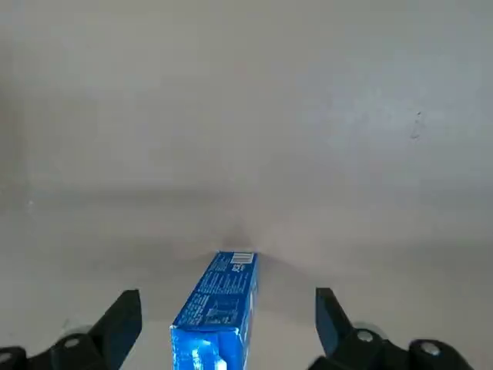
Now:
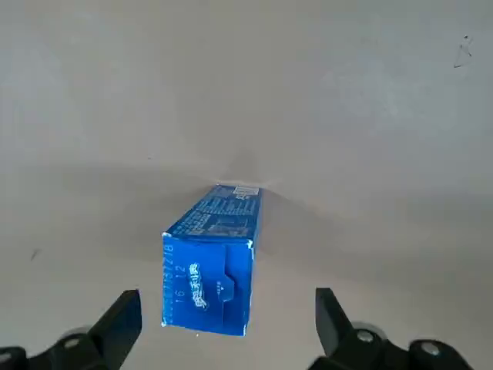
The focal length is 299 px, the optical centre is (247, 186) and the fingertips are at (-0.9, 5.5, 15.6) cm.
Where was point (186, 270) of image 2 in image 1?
[190, 355]
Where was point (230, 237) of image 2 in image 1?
[222, 325]
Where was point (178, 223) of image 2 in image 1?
[182, 311]
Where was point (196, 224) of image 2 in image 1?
[197, 309]
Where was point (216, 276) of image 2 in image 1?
[212, 358]
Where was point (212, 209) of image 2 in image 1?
[211, 288]
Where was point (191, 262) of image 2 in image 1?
[193, 348]
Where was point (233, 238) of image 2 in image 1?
[224, 326]
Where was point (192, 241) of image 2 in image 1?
[192, 331]
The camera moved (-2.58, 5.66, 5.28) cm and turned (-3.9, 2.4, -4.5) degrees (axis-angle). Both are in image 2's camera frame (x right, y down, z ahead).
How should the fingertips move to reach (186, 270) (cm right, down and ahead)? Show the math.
In image 1: (190, 355)
Lens distortion: small
Without the rotation = (190, 355) rotated by (3.9, -2.4, 4.5) degrees = (167, 325)
Disparity in y = 325 − 270 = 55 px
Pixels from centre = 325 − 186 = 139 px
Depth = (focal length × move down − pixels from centre × move ahead) / disparity = (299 × 5.66 − 139 × 5.28) / 55 = (1692.34 − 733.92) / 55 = 958.42 / 55 = 17.4 cm
Right of the camera = (x − centre x) × depth / focal length = (186 − 247) × 17.4 / 299 = -3.5 cm
Down from the camera = (y − centre y) × depth / focal length = (270 − 186) × 17.4 / 299 = 4.9 cm
Offset = (right, down, depth) − fingertips = (-3.5, 4.9, 17.4) − (-0.9, 5.5, 15.6) = (-2.6, -0.6, 1.8) cm
Is that point where the fingertips would close? no
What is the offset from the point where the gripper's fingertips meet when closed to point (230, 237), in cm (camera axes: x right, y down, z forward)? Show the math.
In image 1: (222, 325)
Lens distortion: small
Without the rotation = (222, 325) rotated by (3.9, -2.4, 4.5) degrees = (200, 299)
Disparity in y = 299 − 237 = 62 px
Pixels from centre = 299 − 186 = 113 px
Depth = (focal length × move down − pixels from centre × move ahead) / disparity = (299 × 5.66 − 113 × 5.28) / 62 = (1692.34 − 596.64) / 62 = 1095.7 / 62 = 17.7 cm
Right of the camera = (x − centre x) × depth / focal length = (230 − 247) × 17.7 / 299 = -1.0 cm
Down from the camera = (y − centre y) × depth / focal length = (237 − 186) × 17.7 / 299 = 3.0 cm
Offset = (right, down, depth) − fingertips = (-1.0, 3.0, 17.7) − (-0.9, 5.5, 15.6) = (-0.1, -2.5, 2.1) cm
Is that point where the fingertips would close? no
